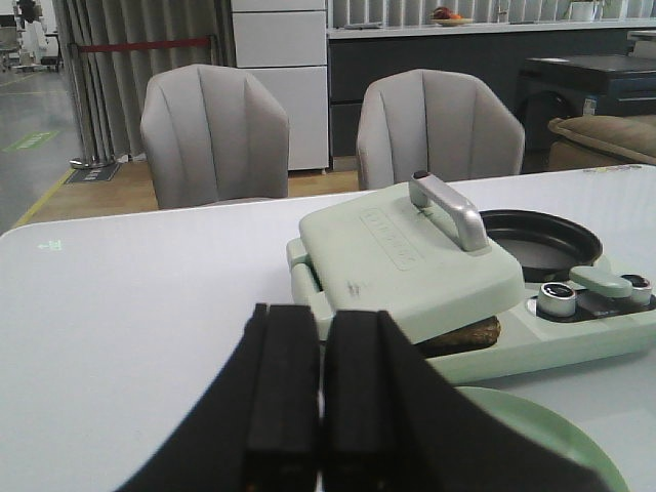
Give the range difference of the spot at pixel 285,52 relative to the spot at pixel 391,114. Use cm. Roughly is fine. Depth difference is 172 cm.
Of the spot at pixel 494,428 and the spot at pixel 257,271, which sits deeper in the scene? The spot at pixel 257,271, I'd say.
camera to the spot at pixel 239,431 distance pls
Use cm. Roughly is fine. The spot at pixel 239,431 sits about 7 cm away.
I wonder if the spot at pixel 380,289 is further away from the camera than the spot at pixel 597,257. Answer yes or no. No
